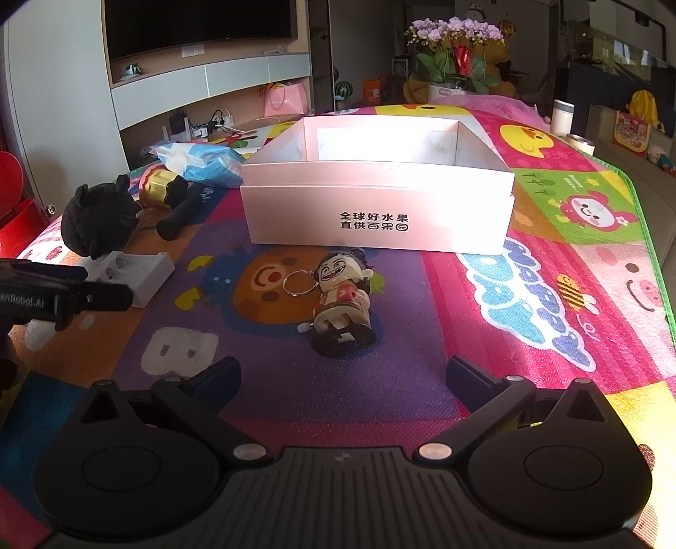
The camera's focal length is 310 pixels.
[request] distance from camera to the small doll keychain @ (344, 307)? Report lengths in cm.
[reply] About 15.3 cm
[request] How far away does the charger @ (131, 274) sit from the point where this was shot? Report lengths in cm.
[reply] About 19.2 cm
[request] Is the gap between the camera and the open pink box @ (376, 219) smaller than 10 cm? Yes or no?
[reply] No
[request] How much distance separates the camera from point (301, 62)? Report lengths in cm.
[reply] About 196.3 cm
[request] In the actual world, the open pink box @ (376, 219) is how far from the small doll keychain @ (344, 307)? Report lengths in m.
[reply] About 0.090 m
